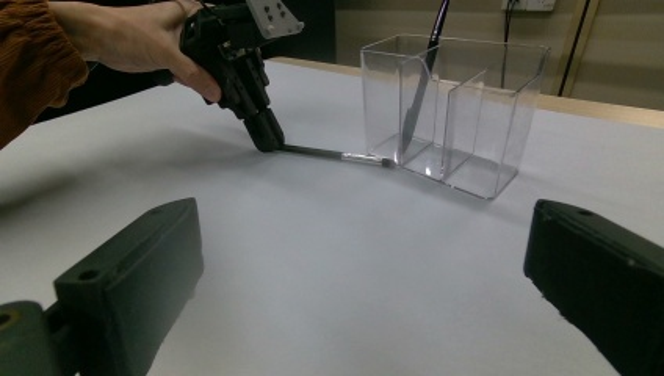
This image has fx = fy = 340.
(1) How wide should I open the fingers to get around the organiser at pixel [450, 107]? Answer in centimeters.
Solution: 13.1
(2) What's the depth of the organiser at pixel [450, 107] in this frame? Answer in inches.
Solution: 9.5
